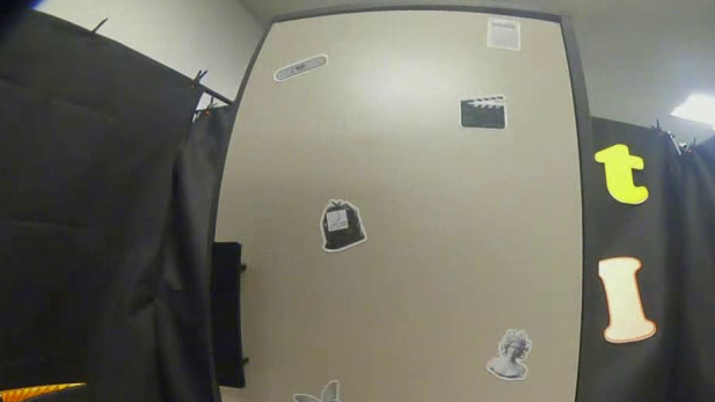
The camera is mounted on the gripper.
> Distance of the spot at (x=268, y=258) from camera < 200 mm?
No
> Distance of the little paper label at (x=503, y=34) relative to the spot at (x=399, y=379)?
Around 378 mm, point to point.
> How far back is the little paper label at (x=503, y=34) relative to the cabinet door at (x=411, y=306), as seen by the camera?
Depth difference is 54 mm.
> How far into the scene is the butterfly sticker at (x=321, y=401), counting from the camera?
About 264 mm from the camera.
